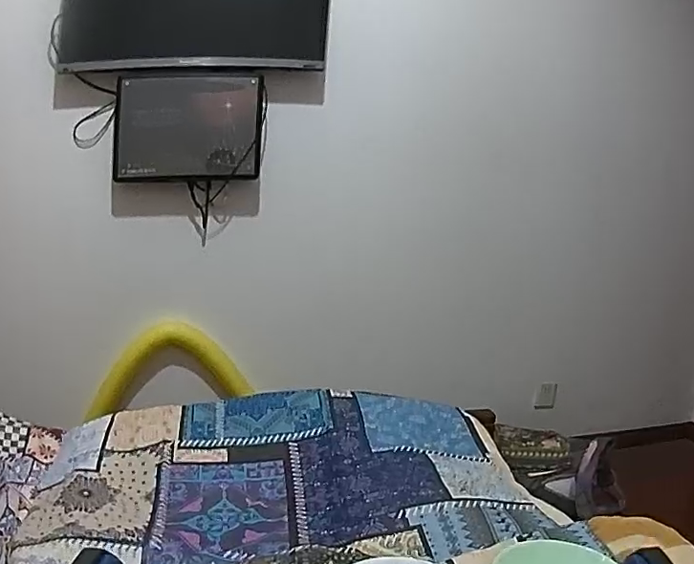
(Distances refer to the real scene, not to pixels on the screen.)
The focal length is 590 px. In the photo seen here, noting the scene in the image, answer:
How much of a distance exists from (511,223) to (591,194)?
337mm

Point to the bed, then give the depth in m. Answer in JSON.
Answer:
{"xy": [278, 496], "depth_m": 0.804}

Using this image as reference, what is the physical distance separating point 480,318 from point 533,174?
50.9 centimetres

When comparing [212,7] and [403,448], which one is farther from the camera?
[212,7]

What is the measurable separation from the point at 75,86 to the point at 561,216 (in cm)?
156.2

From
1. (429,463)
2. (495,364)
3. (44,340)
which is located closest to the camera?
(429,463)

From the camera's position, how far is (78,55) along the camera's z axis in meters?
1.389

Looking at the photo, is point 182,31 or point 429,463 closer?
point 429,463

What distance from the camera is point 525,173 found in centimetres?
182.5

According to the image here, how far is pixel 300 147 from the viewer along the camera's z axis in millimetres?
1647

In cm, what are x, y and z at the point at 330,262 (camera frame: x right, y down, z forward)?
(-4.9, -5.8, 172.0)

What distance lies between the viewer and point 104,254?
155.7 centimetres

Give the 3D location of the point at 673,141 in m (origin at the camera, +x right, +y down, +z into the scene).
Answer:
(1.218, -0.583, 1.956)

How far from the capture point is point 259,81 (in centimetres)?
152.1

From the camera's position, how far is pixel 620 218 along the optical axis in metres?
1.946

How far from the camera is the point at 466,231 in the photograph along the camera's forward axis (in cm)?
180.9

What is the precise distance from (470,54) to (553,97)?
32.5 cm

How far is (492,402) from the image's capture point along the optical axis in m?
1.946
